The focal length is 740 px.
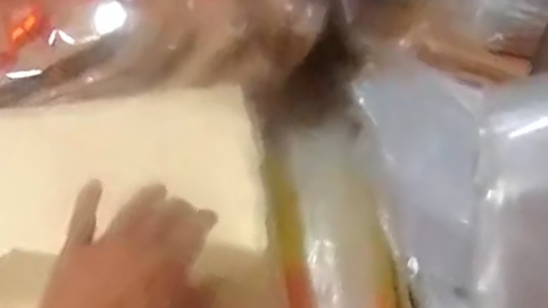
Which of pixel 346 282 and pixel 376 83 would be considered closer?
pixel 346 282

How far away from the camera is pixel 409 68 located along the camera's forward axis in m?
0.664

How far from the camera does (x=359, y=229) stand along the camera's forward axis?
0.588 metres

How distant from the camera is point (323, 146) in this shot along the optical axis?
640 millimetres

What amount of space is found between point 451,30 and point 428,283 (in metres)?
0.283

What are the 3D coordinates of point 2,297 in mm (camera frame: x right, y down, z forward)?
(-162, 85, 453)

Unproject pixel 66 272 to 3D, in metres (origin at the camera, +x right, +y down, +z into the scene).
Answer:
(-0.114, 0.064, 0.415)

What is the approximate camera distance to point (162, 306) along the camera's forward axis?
0.402 m

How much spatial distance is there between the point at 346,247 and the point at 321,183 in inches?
2.44

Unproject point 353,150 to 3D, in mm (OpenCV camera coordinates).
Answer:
(66, -3, 614)

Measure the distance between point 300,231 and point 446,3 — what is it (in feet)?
0.923

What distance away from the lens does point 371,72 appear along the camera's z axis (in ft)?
2.265

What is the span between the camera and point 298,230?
60.8 centimetres

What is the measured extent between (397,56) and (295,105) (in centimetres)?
10.6

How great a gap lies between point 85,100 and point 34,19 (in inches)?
4.34

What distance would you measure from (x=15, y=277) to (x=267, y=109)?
0.294 meters

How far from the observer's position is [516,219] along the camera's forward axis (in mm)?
289

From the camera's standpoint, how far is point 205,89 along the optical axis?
63.1 cm

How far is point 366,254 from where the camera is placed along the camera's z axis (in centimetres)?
57.8
